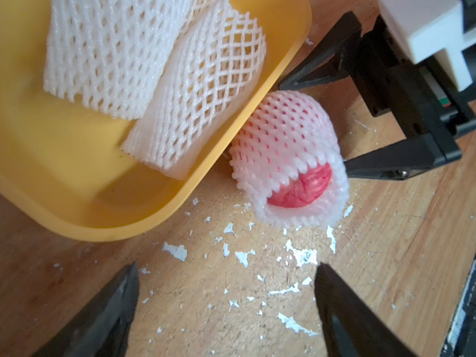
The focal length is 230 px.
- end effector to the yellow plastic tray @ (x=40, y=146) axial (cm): 9
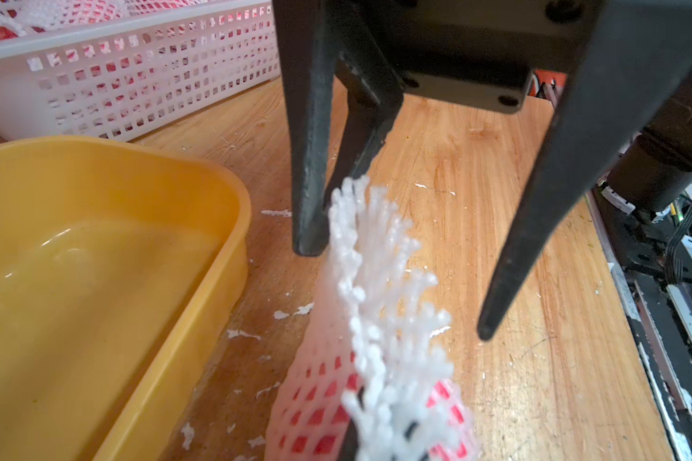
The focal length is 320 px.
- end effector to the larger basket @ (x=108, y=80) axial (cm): 21
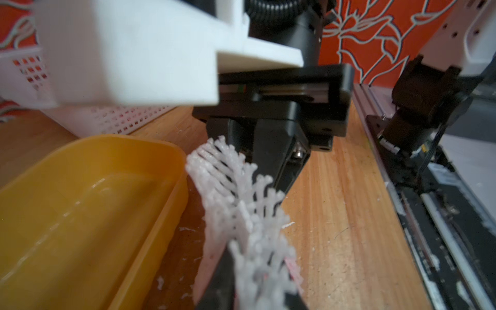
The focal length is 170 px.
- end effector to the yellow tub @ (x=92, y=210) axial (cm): 10
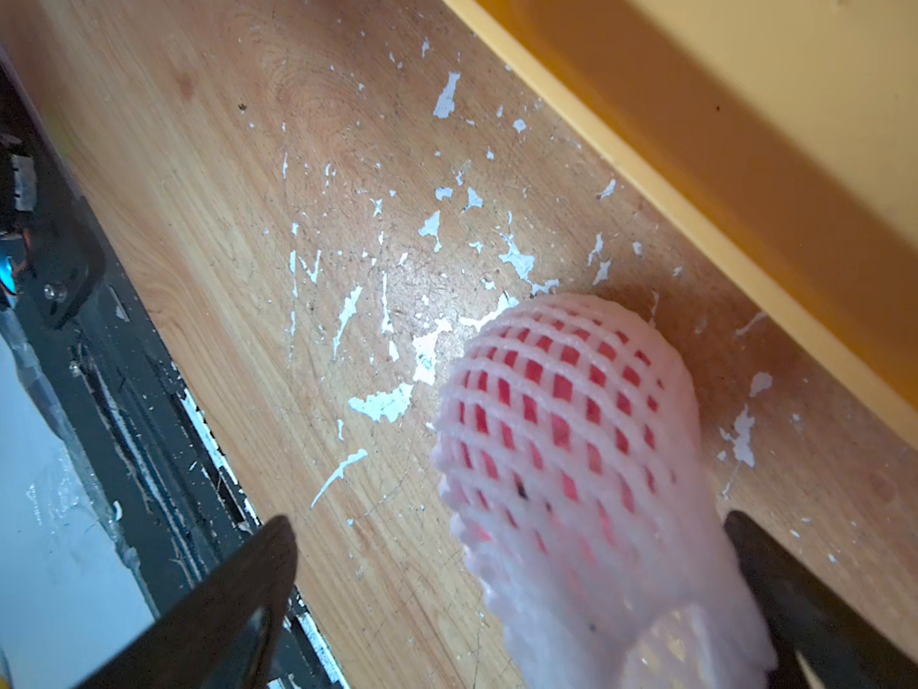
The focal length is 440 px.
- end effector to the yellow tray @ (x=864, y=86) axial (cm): 9
